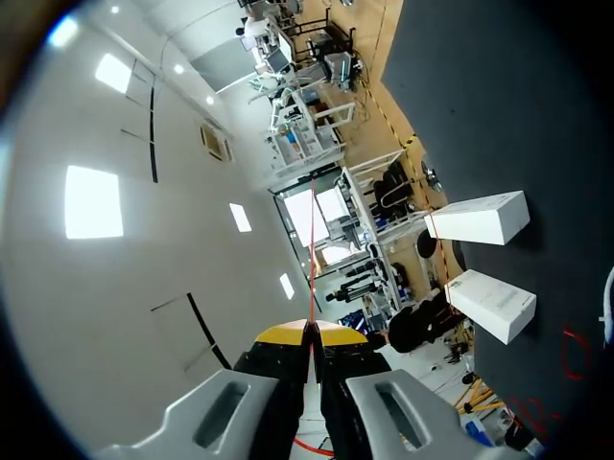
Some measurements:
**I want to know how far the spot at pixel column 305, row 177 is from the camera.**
That's 231 inches.

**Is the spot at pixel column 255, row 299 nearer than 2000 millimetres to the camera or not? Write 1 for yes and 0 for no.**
0

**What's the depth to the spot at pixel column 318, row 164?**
The depth is 193 inches.

